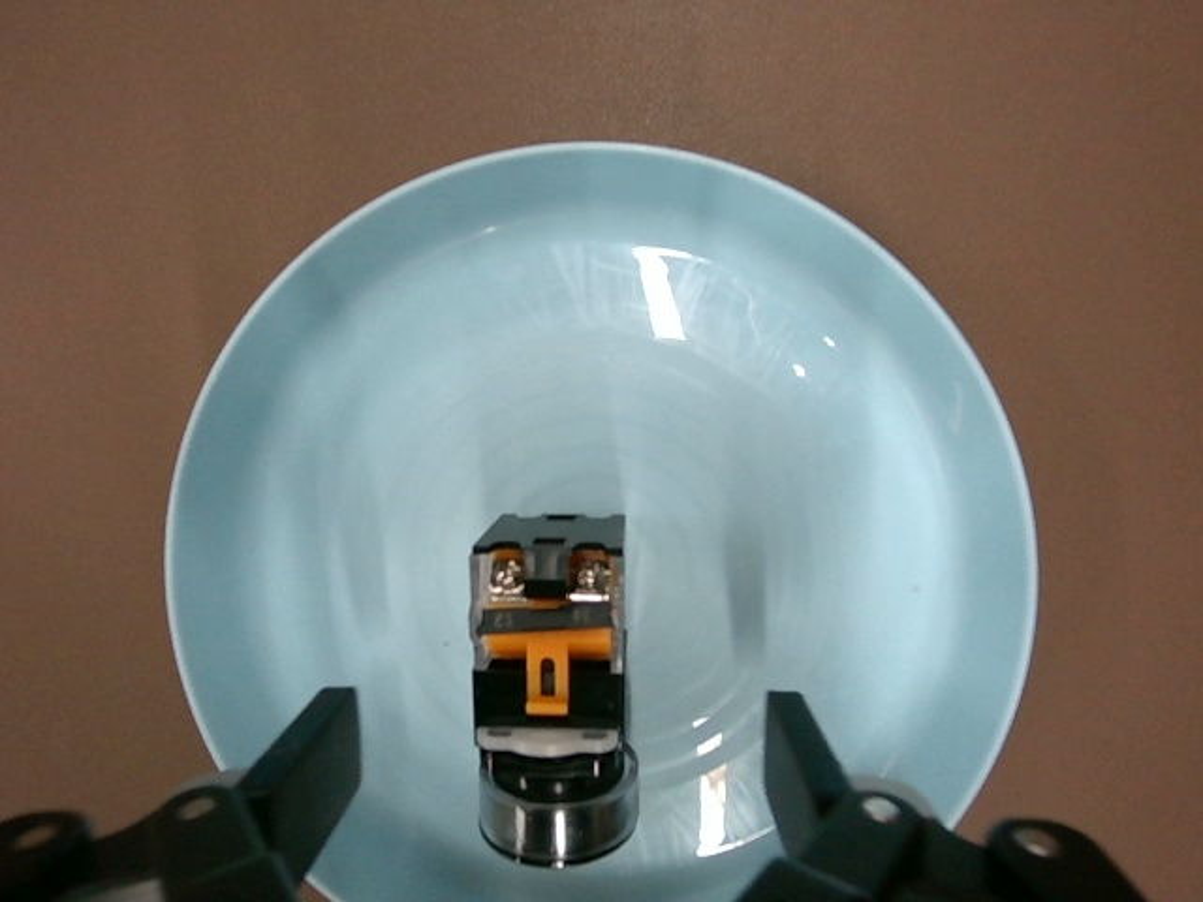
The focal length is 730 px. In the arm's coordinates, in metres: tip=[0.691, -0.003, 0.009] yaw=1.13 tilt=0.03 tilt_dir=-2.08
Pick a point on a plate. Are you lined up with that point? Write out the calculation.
Plate: pixel (598, 329)
Where the gripper would land: (561, 734)
Offset right in the picture ≈ 0.009 m
Offset up in the picture ≈ 0.091 m
Picture right, in the arm's axes = (cos(yaw), sin(yaw)) = (cos(1.13), sin(1.13)) = (0.427, 0.904)
Picture up, in the arm's axes = (-sin(yaw), cos(yaw)) = (-0.904, 0.427)
Move = offset right × picture right + offset up × picture up = 0.009 × (0.427, 0.904) + 0.091 × (-0.904, 0.427) = (-0.078, 0.047) m
New position = tip + move = (0.691, -0.003) + (-0.078, 0.047) = (0.613, 0.044) m
Distance to move = √((-0.078)² + 0.047²) = 0.091 m
Lined up (within 0.02 m)? 0.091 ≥ 0.02, so no
